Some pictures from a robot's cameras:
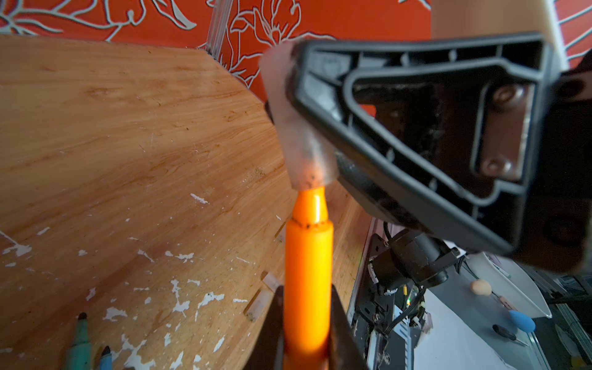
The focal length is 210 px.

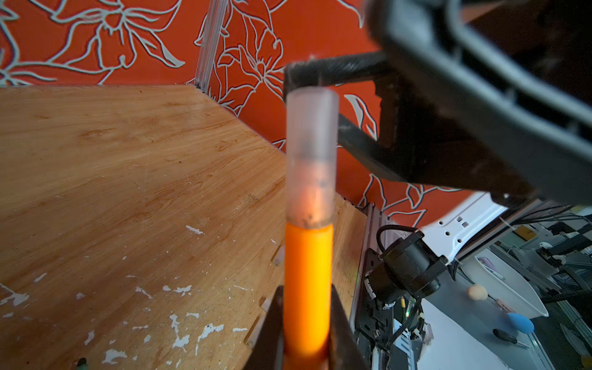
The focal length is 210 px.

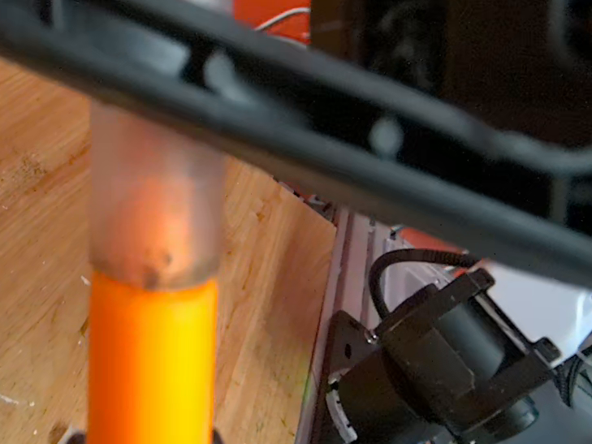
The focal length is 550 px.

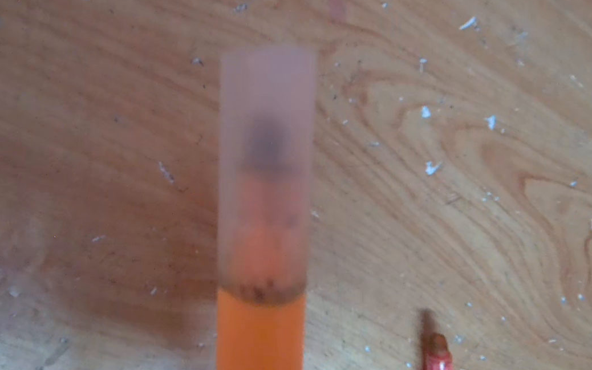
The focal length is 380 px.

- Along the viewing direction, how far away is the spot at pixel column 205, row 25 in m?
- Approximately 0.108 metres
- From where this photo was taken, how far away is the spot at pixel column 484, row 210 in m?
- Approximately 0.149 metres
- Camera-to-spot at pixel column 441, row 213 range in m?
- Approximately 0.143 metres
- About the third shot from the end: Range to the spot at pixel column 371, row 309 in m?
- Approximately 0.387 metres
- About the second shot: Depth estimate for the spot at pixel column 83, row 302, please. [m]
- Approximately 0.224 metres
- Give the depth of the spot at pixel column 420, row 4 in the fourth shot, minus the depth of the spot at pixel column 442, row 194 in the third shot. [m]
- 0.080 metres
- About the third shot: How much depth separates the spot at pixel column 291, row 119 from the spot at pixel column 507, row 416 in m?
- Approximately 0.333 metres
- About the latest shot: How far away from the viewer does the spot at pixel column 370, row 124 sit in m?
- Approximately 0.130 metres
